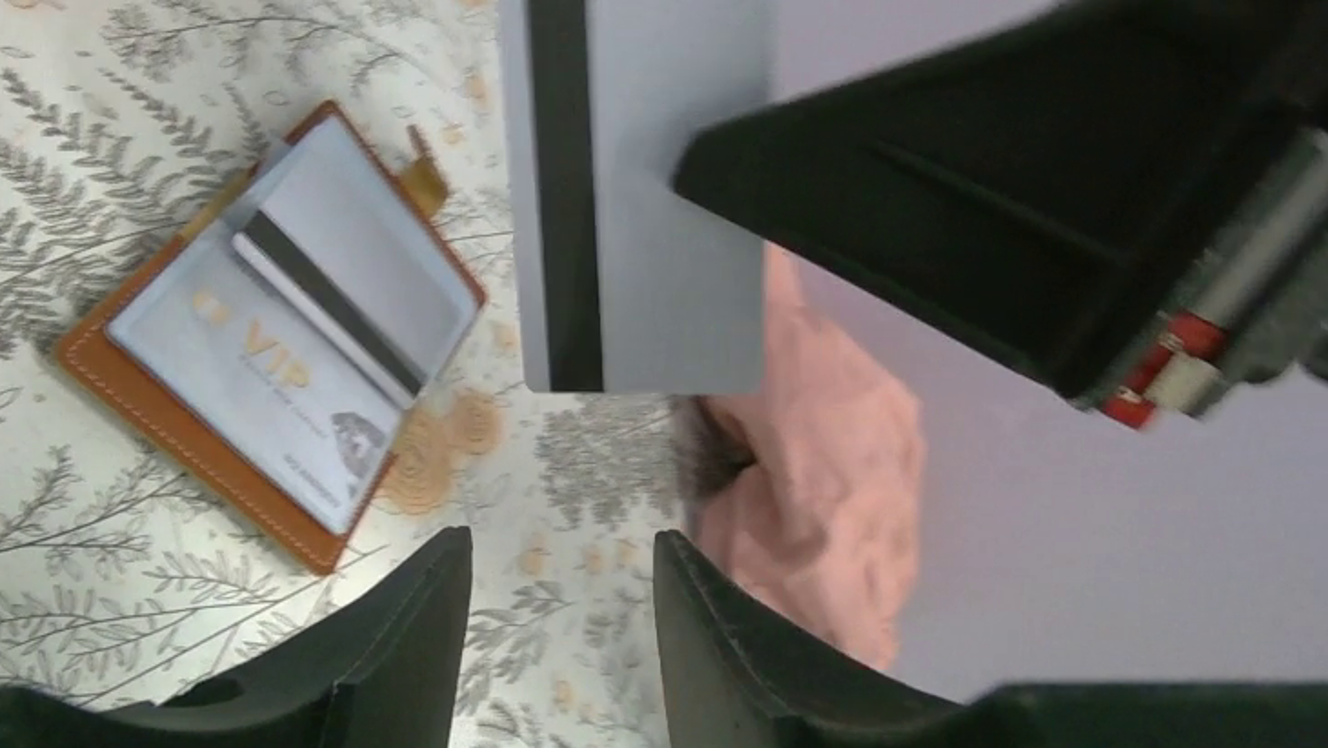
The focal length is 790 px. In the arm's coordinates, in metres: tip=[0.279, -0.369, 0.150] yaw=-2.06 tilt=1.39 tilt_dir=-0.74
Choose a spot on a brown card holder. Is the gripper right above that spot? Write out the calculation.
Brown card holder: at (91, 359)
Where the gripper would land: (180, 616)
Offset right in the image ≈ -0.044 m
Offset up in the image ≈ 0.062 m
Image right, in the arm's axes = (cos(yaw), sin(yaw)) = (cos(-2.06), sin(-2.06)) = (-0.470, -0.883)
Image up, in the arm's axes = (-sin(yaw), cos(yaw)) = (0.883, -0.470)
Move = offset right · image right + offset up · image up = -0.044 · (-0.470, -0.883) + 0.062 · (0.883, -0.470) = (0.075, 0.010) m
Target = tip + move = (0.279, -0.369) + (0.075, 0.010) = (0.354, -0.359) m
Distance to move = √(0.075² + 0.010²) = 0.076 m
Lined up (within 0.02 m)? 0.076 ≥ 0.02, so no
